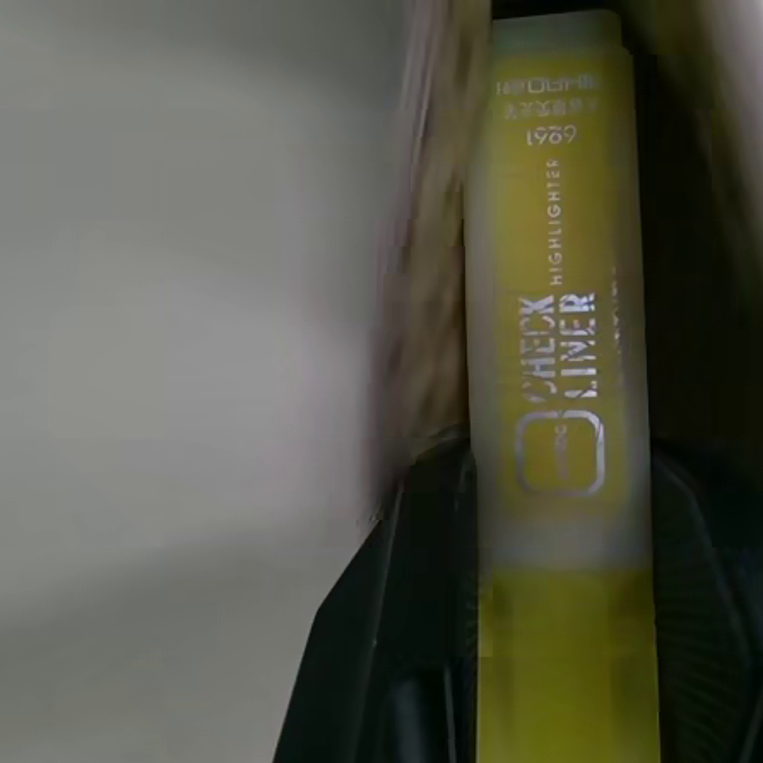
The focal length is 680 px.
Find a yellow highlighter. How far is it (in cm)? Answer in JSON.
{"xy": [558, 392], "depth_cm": 8.9}
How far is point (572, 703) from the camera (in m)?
0.09
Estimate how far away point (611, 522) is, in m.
0.09
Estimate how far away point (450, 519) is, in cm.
7.5
